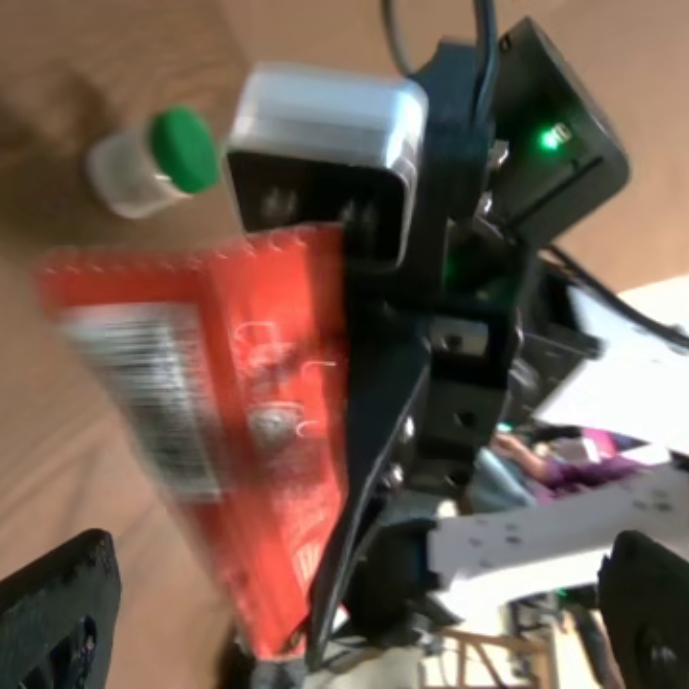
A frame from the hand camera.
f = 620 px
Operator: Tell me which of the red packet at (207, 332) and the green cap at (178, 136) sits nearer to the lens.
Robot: red packet
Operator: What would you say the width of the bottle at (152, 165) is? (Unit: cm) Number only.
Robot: 6.2
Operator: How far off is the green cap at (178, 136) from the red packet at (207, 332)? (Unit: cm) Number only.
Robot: 44.4
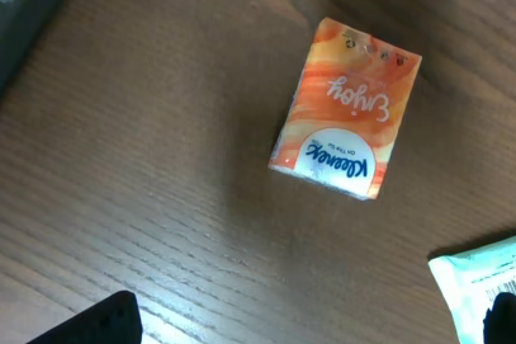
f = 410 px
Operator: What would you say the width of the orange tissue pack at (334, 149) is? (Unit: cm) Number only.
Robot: 5.1
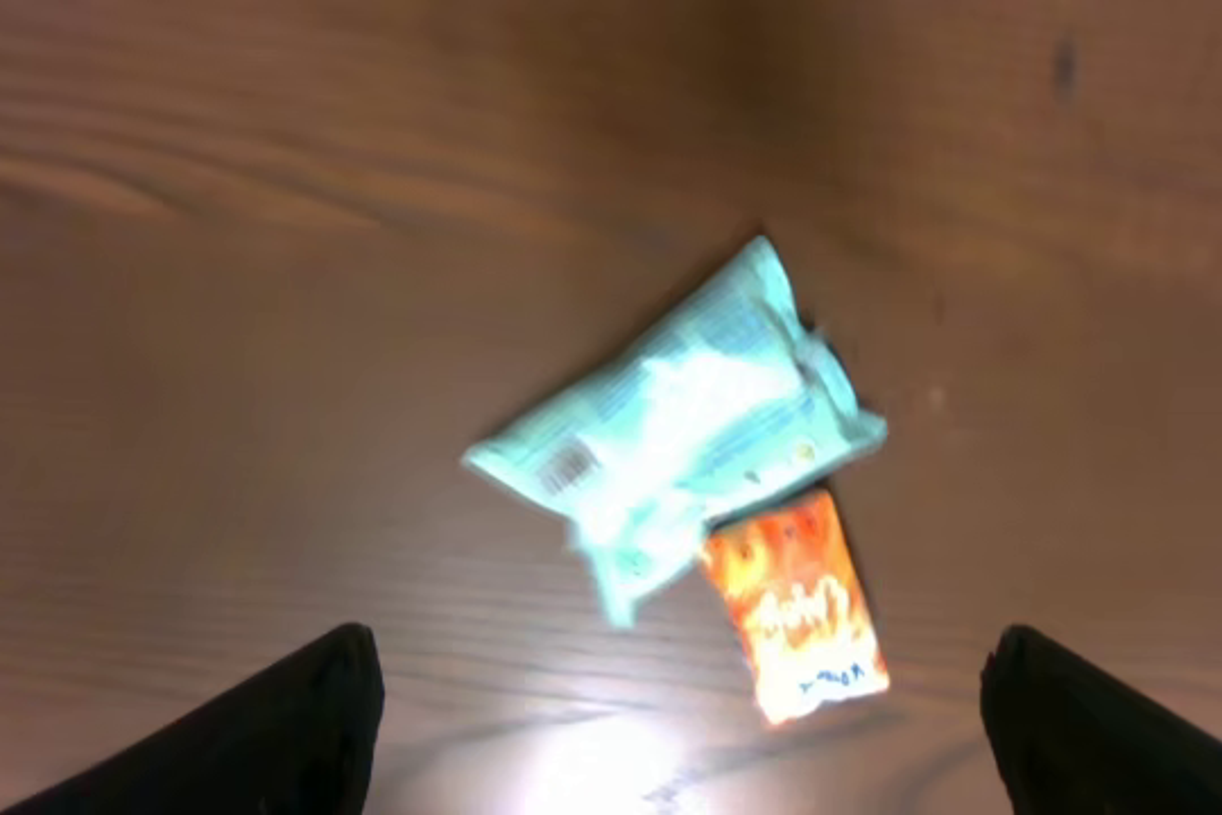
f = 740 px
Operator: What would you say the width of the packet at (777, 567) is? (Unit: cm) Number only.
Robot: 4.6
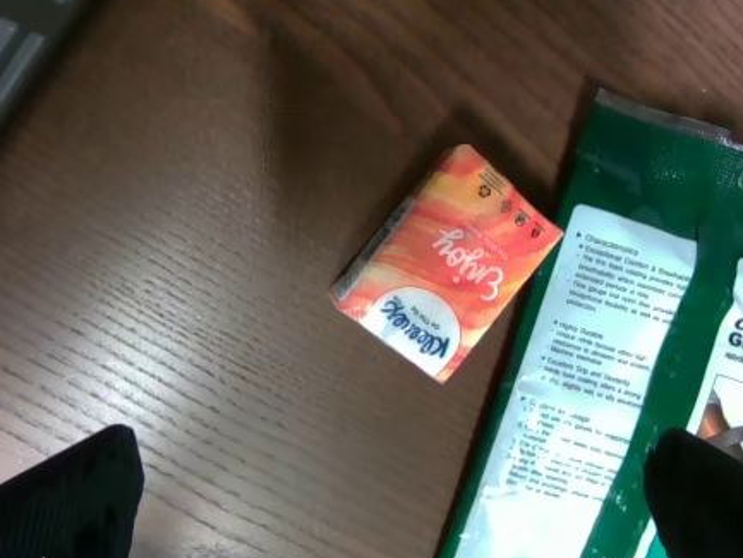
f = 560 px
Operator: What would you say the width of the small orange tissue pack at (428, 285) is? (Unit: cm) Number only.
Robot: 7.4
